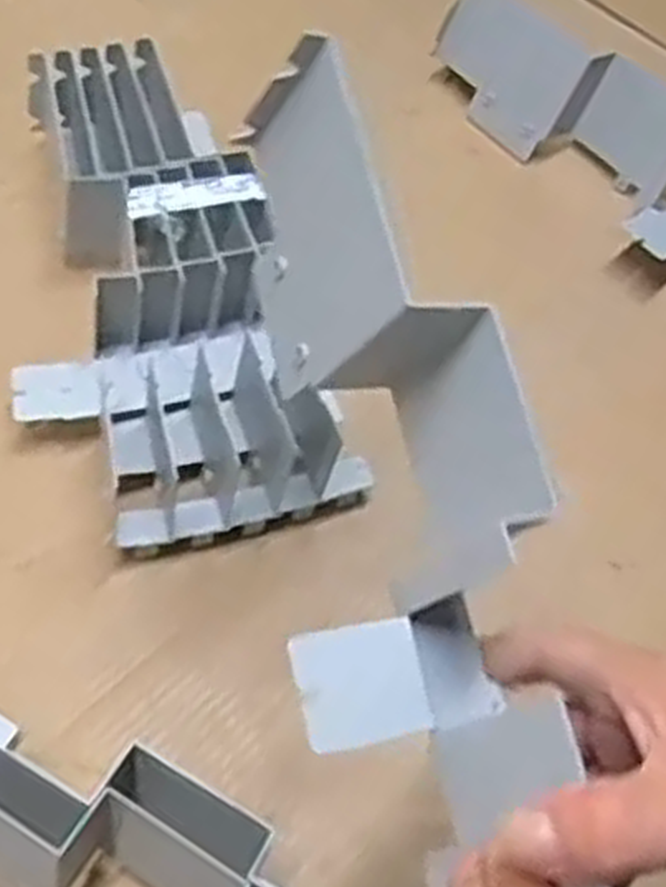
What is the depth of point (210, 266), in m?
0.656
